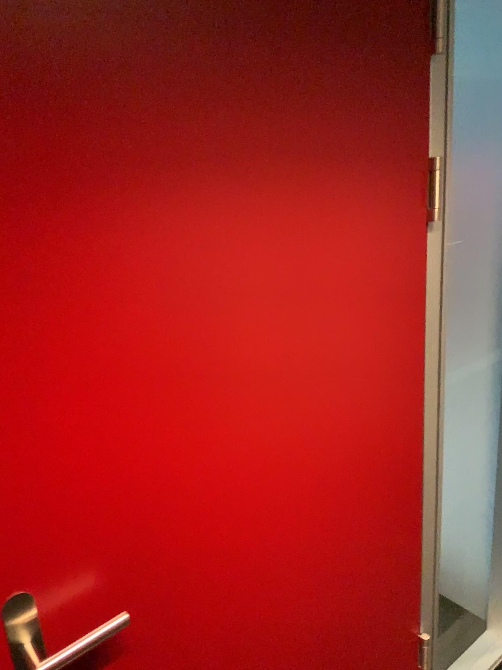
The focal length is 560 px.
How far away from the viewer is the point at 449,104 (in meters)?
1.23

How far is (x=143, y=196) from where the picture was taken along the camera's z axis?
72 centimetres

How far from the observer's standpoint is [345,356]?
1.03m

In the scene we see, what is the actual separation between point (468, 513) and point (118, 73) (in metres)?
1.78

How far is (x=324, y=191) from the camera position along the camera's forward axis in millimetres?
921

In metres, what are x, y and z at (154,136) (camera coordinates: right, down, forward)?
(-0.12, -0.24, 0.71)

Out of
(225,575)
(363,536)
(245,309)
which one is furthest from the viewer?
(363,536)

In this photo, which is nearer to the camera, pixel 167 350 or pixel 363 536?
pixel 167 350

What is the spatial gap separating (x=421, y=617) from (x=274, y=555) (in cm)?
64

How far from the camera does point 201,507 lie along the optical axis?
2.86 ft

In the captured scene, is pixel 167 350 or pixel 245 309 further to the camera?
pixel 245 309

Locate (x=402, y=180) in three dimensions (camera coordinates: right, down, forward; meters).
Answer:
(0.29, -0.28, 1.05)

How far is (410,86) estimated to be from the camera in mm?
1014

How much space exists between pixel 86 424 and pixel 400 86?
0.79 metres

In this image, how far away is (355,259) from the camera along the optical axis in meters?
1.00

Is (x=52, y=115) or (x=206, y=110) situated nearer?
(x=52, y=115)

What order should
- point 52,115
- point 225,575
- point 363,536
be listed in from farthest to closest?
1. point 363,536
2. point 225,575
3. point 52,115

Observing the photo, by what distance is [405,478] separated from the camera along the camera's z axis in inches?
49.1

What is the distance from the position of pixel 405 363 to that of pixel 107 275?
0.69 meters

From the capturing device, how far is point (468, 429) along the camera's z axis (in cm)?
183

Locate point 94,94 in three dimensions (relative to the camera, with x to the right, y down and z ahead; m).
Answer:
(-0.18, -0.27, 0.65)

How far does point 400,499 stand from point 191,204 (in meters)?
0.85

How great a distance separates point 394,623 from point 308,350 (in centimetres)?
79
